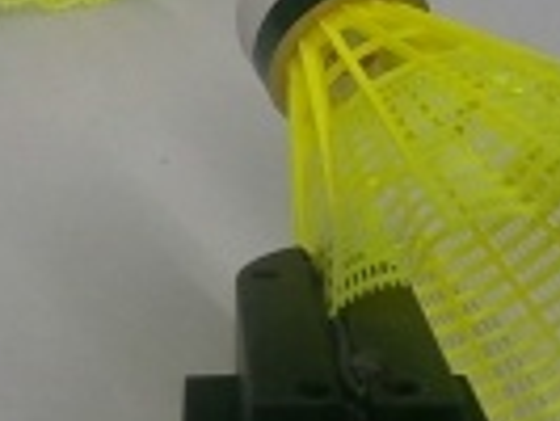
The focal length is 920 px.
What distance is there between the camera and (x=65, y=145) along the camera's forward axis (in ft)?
0.61

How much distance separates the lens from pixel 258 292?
9.8cm

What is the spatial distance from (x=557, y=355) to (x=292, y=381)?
62 mm

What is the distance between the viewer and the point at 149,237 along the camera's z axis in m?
0.17

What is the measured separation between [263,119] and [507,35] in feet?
0.28

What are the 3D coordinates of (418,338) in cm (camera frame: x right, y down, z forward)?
(1.3, 1.2, 8.7)

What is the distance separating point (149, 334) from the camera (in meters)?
0.16

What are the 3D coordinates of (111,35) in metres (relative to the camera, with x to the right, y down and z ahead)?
(-0.039, -0.040, 0.214)

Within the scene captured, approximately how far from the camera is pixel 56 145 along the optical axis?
0.19m

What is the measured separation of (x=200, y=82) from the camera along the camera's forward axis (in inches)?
8.25

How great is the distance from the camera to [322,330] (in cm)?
9.0

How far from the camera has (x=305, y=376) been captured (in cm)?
8.1

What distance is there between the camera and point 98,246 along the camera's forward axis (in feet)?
0.56

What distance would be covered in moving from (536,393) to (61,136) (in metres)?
0.11

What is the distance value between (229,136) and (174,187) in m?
0.02

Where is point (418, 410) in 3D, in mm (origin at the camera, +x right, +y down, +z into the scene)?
(12, 17, 77)
